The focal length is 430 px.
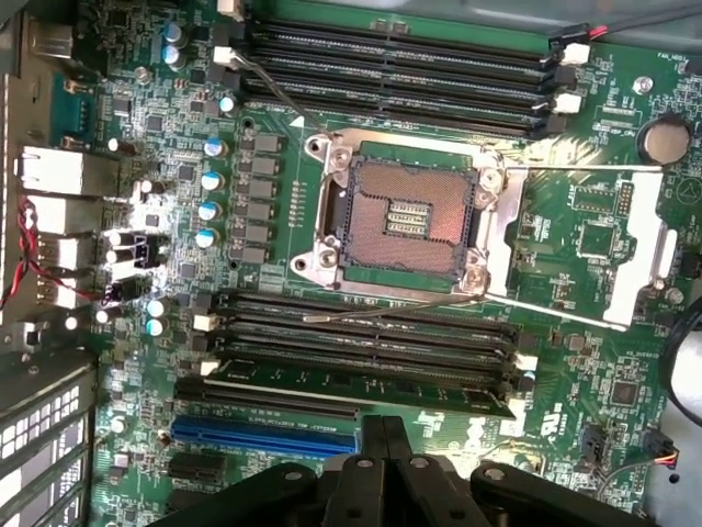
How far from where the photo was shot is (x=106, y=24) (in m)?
0.20

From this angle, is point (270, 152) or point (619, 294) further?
point (270, 152)

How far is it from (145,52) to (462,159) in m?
0.15

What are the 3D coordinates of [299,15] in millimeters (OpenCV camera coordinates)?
(-23, -114, 194)

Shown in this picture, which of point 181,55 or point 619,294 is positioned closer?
point 619,294

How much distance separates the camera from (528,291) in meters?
0.21

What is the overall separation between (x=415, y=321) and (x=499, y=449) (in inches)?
3.24

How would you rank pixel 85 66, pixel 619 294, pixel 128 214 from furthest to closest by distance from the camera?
1. pixel 128 214
2. pixel 85 66
3. pixel 619 294

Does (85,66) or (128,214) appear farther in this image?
(128,214)

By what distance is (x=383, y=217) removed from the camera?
0.668ft

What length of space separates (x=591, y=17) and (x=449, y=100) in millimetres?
65

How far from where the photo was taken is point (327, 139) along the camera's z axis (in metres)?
0.20

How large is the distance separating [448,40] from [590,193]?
0.10m

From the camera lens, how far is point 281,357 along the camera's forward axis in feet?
0.71

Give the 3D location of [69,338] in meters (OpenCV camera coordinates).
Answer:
(-0.139, 0.035, 0.212)

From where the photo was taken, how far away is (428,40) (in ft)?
0.64

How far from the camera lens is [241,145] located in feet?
0.66

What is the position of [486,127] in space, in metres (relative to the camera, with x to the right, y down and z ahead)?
(0.062, -0.064, 0.197)

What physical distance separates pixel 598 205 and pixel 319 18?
157 mm

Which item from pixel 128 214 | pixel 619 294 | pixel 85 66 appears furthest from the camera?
pixel 128 214

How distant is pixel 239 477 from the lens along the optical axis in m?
0.22

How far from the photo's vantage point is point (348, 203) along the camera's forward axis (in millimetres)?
202

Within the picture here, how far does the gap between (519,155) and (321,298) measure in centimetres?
11.5
